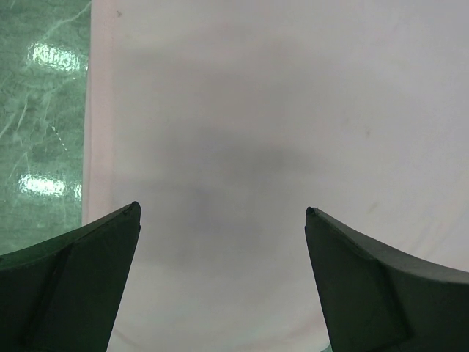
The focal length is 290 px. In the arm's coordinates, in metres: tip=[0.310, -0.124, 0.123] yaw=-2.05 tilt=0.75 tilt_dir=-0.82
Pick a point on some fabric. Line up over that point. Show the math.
Fabric: pixel (239, 114)
Where the gripper would land: (191, 176)
Error right in the image: about 0.043 m
Error up in the image: about 0.054 m
Image right, in the arm's axes = (cos(yaw), sin(yaw)) = (cos(-2.05), sin(-2.05)) = (-0.461, -0.887)
Image up, in the arm's axes = (-sin(yaw), cos(yaw)) = (0.887, -0.461)
Move = error right * image right + error up * image up = 0.043 * (-0.461, -0.887) + 0.054 * (0.887, -0.461) = (0.028, -0.063) m
Goal = tip + move = (0.310, -0.124) + (0.028, -0.063) = (0.338, -0.187) m
Length of the move = sqrt(0.028^2 + (-0.063)^2) = 0.069 m
Lined up to begin with (within 0.02 m)? 0.069 >= 0.02, so no
